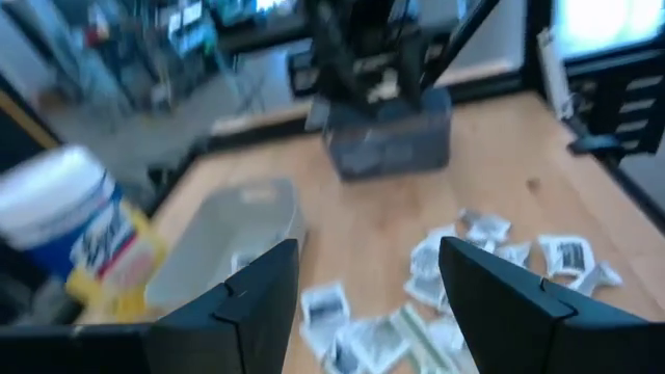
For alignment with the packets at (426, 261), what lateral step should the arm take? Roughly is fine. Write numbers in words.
nine centimetres right
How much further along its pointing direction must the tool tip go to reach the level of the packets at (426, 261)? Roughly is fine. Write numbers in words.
twenty-three centimetres
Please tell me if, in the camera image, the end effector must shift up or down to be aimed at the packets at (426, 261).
down
